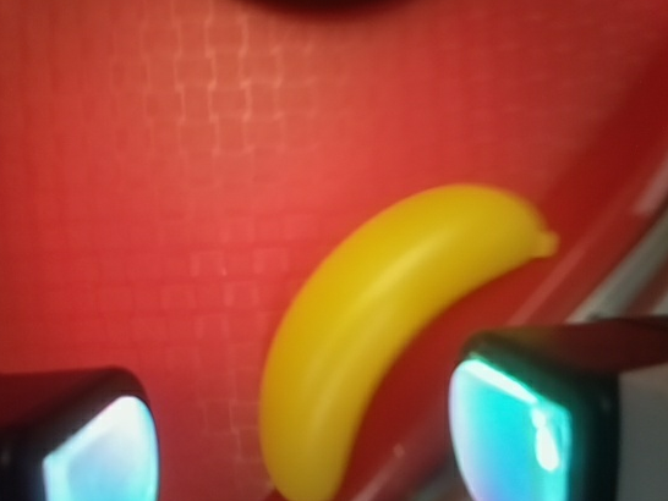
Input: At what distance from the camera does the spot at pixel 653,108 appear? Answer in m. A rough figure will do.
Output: 0.11m
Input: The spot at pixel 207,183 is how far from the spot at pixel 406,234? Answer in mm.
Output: 52mm
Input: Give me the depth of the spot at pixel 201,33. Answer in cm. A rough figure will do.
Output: 10cm
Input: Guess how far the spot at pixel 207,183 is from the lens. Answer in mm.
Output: 102mm
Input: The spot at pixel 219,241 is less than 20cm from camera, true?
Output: yes
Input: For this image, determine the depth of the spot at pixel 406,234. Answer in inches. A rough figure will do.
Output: 4in
